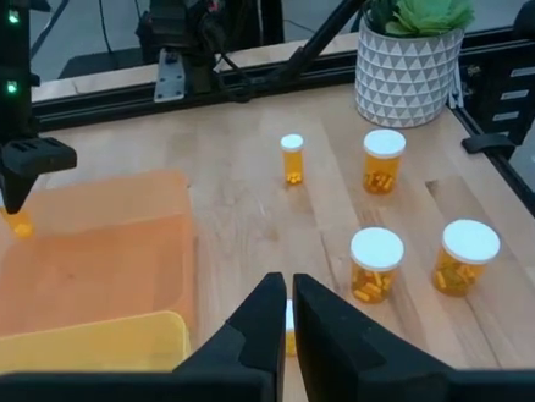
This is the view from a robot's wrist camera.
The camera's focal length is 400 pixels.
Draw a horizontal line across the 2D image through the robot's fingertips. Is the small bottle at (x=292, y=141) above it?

yes

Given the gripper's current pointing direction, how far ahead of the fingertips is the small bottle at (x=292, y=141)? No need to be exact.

38 cm

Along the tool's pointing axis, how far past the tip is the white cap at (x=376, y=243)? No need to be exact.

22 cm

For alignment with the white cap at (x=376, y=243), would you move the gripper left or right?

right

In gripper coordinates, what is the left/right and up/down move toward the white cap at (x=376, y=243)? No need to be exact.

10 cm right, 8 cm down

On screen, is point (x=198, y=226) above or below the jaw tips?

above

